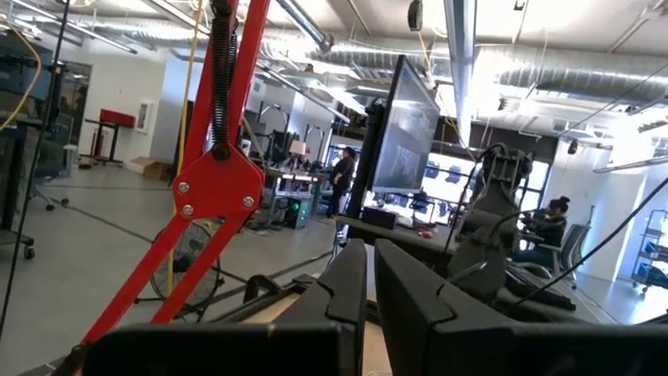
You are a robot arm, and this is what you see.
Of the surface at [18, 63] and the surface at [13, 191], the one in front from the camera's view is the surface at [18, 63].
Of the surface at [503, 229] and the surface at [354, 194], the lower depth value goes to the surface at [503, 229].
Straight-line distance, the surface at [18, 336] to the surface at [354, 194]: 6.0 ft.
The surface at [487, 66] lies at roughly 12.9 ft from the camera.
